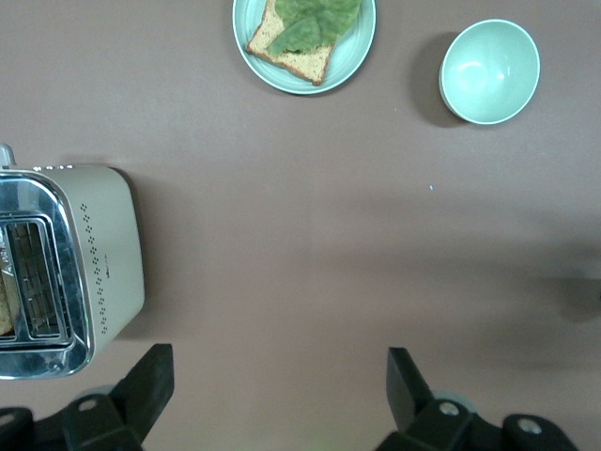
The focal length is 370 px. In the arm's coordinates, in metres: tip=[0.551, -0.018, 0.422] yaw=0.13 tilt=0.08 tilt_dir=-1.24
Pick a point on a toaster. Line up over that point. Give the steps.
Toaster: at (71, 281)
Where the gripper would land: (292, 224)
Error right in the picture ≈ -0.252 m
Error up in the picture ≈ -0.034 m
Picture right, in the arm's axes = (cos(yaw), sin(yaw)) = (cos(0.13), sin(0.13)) = (0.992, 0.130)
Picture up, in the arm's axes = (-sin(yaw), cos(yaw)) = (-0.130, 0.992)
Move = error right · picture right + error up · picture up = -0.252 · (0.992, 0.130) + (-0.034) · (-0.130, 0.992) = (-0.246, -0.066) m
Target = tip + move = (0.551, -0.018) + (-0.246, -0.066) = (0.305, -0.084) m
Length of the move = √((-0.246)² + (-0.066)²) = 0.255 m
Lined up already (within 0.02 m)? 0.255 ≥ 0.02, so no
